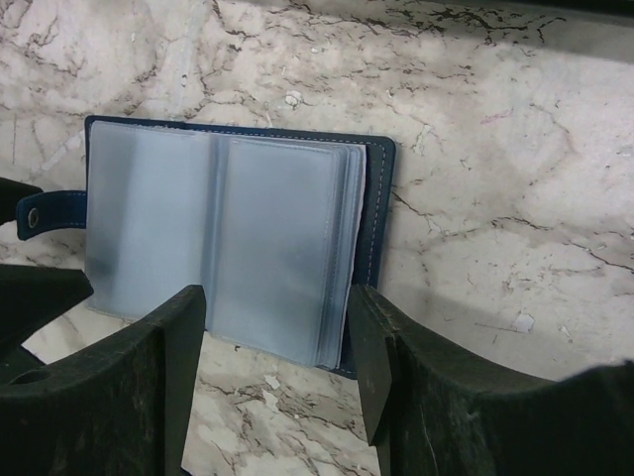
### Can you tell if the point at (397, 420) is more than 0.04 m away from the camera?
Yes

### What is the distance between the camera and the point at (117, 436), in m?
The point at (117, 436) sits about 0.072 m away.

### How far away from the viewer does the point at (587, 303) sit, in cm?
Looks like 15.6 cm.

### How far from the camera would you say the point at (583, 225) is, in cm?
About 15.3 cm.

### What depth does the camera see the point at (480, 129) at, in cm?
Looks like 16.1 cm.

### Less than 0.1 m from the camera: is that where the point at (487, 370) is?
Yes

